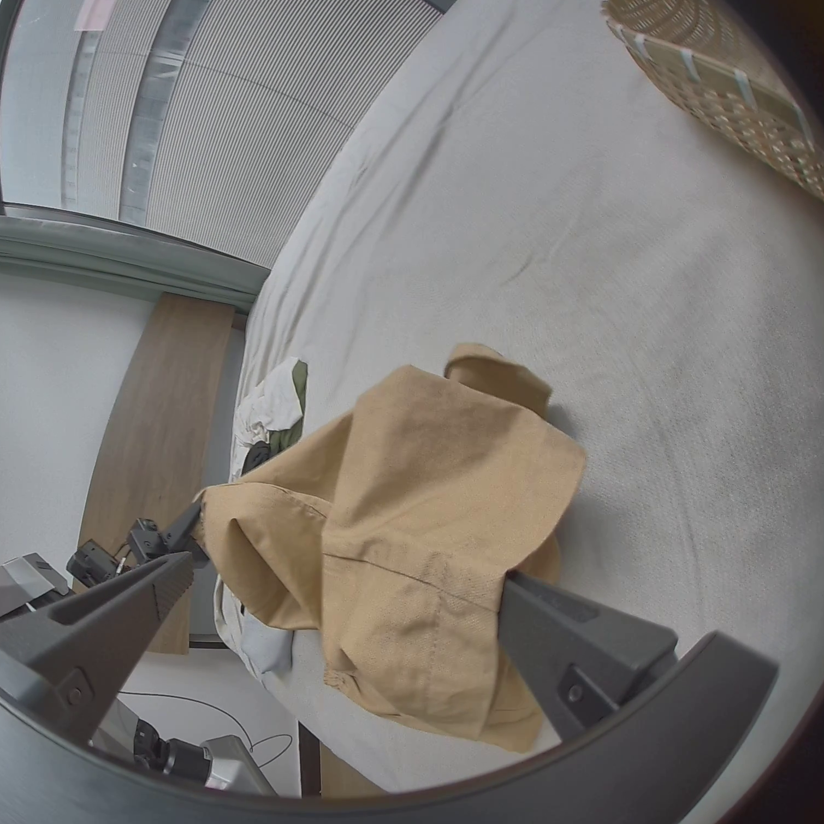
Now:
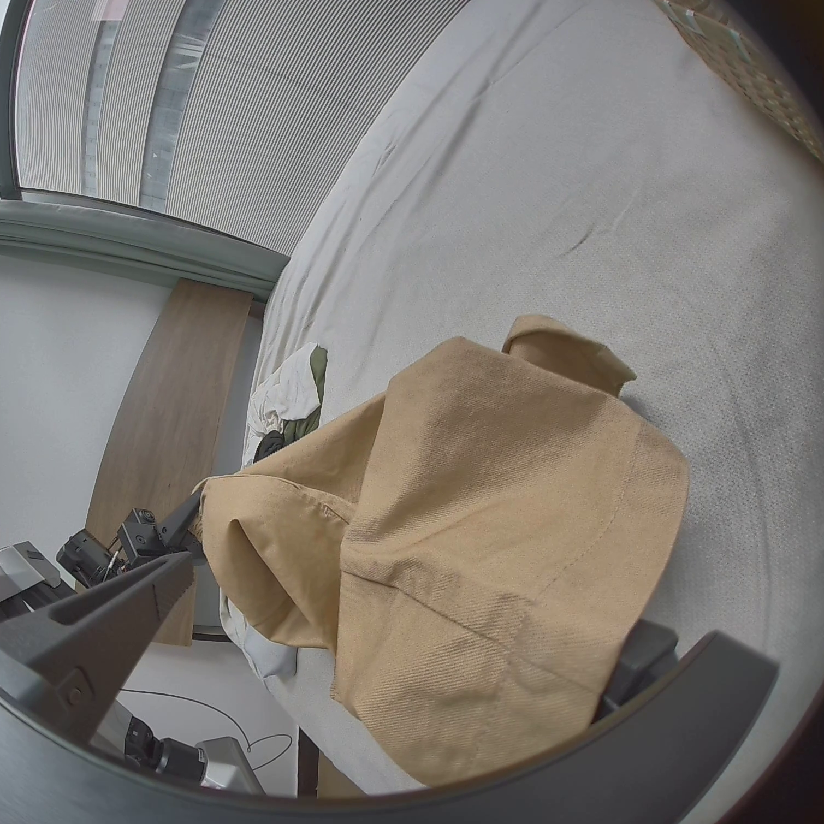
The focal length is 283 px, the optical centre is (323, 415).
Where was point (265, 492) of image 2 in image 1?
[258, 496]
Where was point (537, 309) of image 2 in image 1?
[483, 331]
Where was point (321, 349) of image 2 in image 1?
[302, 363]
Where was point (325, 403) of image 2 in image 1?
[307, 415]
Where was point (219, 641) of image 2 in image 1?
[215, 649]
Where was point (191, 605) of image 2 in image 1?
[186, 614]
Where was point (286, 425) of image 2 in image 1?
[272, 435]
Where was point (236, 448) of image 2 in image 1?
[223, 458]
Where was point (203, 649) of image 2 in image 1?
[200, 657]
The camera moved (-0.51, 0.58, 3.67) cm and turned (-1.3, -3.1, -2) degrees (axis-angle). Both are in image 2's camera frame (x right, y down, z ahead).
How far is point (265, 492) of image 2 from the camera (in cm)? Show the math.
In image 1: (258, 496)
Lens distortion: small
With the camera's turn undone = (258, 496) rotated by (1.3, 3.1, 2) degrees = (272, 486)
Parallax in x = 272 − 265 = 7 px, too small to triangulate
Estimated depth ≈ 18.0 cm
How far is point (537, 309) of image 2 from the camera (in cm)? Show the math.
In image 1: (483, 331)
Lens distortion: too large to triangulate
Estimated depth ≈ 15.9 cm
